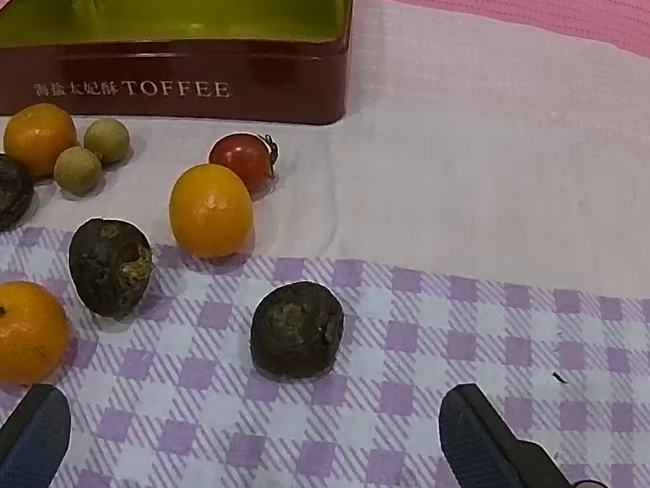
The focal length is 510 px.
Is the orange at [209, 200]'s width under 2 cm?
no
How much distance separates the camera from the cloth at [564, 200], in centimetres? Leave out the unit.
23.0
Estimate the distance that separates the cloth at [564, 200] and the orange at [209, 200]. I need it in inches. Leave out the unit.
7.1
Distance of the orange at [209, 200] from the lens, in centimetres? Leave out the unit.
20.5
